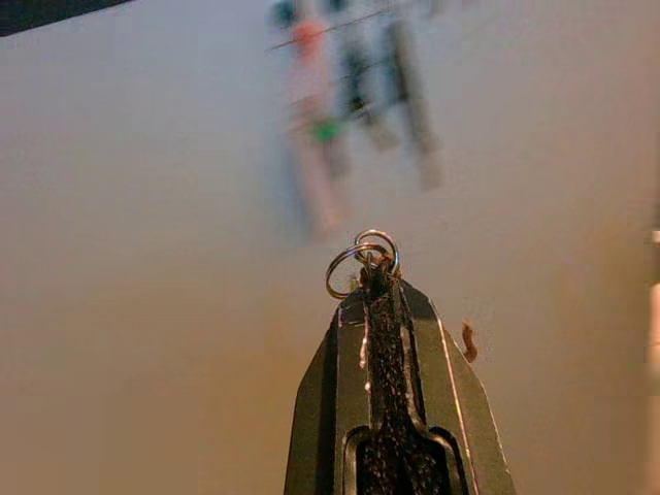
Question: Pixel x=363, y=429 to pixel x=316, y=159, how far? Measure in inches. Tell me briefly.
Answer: distance from pixel x=363, y=429 to pixel x=316, y=159 is roughly 10.4 in

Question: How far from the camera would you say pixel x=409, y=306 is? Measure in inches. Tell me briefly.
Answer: The distance between the lens and pixel x=409, y=306 is 3.5 in.

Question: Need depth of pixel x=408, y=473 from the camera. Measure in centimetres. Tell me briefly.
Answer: Seen from the camera, pixel x=408, y=473 lies at a depth of 6.3 cm.

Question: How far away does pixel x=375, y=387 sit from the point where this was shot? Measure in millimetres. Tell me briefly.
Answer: From the viewpoint of this photo, pixel x=375, y=387 is 75 mm away.

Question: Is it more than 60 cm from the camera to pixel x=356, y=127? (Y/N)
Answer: N

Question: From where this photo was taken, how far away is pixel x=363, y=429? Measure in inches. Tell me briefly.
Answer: Pixel x=363, y=429 sits 2.7 in from the camera.

